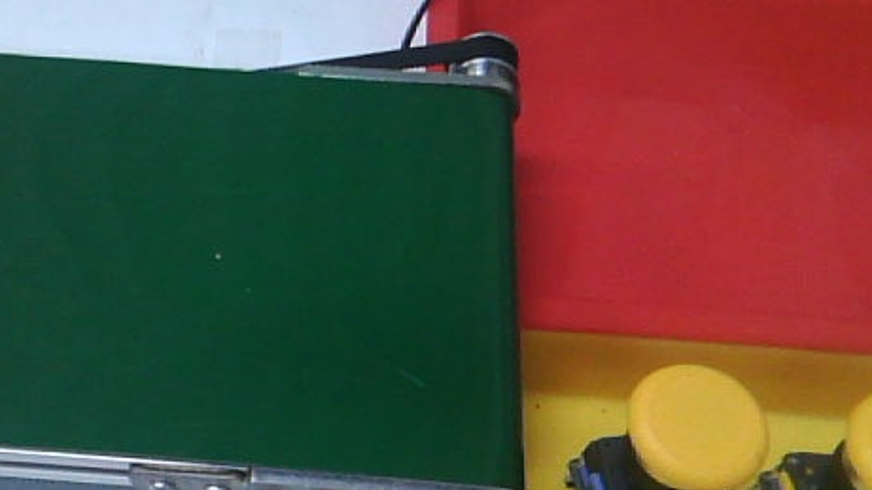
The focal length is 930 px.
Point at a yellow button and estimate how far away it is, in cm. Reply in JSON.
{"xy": [698, 430], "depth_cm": 25.8}
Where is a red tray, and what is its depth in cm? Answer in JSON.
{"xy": [719, 140], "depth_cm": 40.7}
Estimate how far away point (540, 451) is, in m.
0.34
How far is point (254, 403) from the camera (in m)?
0.27
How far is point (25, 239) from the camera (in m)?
0.30
